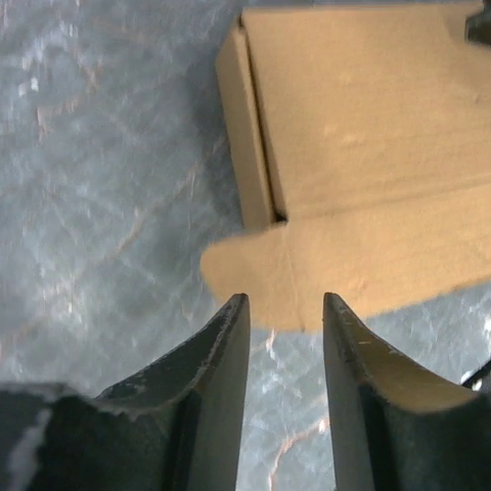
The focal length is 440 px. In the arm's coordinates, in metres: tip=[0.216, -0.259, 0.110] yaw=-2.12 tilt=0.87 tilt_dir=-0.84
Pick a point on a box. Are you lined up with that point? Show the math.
Box: pixel (419, 189)
Going straight down, the gripper lands at: (257, 286)
Gap right in the image ≈ 0.078 m
Gap up in the image ≈ 0.041 m
Image right, in the arm's axes = (cos(yaw), sin(yaw)) = (cos(-2.12), sin(-2.12)) = (-0.522, -0.853)
Image up, in the arm's axes = (-sin(yaw), cos(yaw)) = (0.853, -0.522)
Move = gap right × image right + gap up × image up = 0.078 × (-0.522, -0.853) + 0.041 × (0.853, -0.522) = (-0.006, -0.088) m
New position = tip + move = (0.216, -0.259) + (-0.006, -0.088) = (0.210, -0.347) m
Length of the move = √((-0.006)² + (-0.088)²) = 0.088 m
Lined up (within 0.02 m)? 0.088 ≥ 0.02, so no
